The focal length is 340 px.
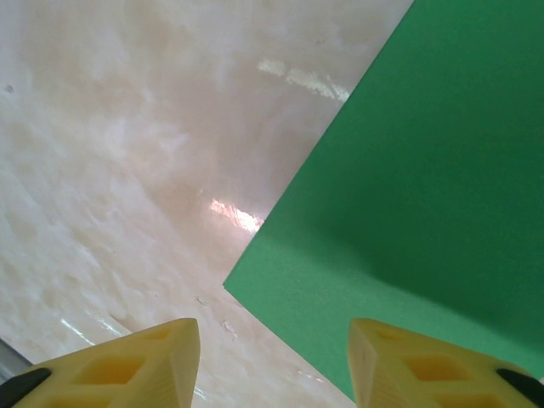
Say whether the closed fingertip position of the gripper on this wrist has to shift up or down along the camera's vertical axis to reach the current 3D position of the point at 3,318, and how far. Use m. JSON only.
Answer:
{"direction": "down", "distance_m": 0.038}

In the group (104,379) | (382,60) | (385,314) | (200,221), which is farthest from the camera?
(200,221)

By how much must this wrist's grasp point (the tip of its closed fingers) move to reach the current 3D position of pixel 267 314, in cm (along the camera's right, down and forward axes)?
(-0.3, 0.7, 3.9)

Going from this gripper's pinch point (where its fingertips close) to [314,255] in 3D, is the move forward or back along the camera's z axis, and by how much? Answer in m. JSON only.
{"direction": "forward", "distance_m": 0.023}

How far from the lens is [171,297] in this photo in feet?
0.498

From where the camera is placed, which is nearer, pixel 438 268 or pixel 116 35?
pixel 438 268

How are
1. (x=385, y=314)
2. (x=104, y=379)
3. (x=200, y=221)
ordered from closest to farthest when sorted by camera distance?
(x=104, y=379) → (x=385, y=314) → (x=200, y=221)

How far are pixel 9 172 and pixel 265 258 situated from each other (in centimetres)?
14.8

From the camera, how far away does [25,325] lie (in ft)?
0.689

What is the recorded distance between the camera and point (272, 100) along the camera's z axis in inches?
4.25

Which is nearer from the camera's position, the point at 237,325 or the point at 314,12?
the point at 314,12

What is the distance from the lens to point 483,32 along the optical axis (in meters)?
0.082

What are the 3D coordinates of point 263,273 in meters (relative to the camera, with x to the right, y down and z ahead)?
(-0.003, 0.025, 0.127)

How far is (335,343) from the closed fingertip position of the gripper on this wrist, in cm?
4.1

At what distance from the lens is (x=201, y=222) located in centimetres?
13.3

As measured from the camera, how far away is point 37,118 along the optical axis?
0.154m

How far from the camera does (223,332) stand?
14.5 centimetres

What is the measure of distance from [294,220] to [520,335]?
0.249ft

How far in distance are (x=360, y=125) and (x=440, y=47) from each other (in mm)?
28

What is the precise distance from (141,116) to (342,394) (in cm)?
13.4

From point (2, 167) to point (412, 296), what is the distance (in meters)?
0.206

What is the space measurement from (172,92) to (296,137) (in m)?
0.050

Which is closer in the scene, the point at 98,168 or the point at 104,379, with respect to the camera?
the point at 104,379

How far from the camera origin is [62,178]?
0.519 ft

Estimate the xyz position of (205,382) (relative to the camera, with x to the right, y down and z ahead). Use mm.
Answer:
(-32, 83, 159)

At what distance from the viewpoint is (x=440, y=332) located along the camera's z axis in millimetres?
107

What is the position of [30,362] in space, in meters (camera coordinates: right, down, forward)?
(-0.163, 0.105, 0.223)
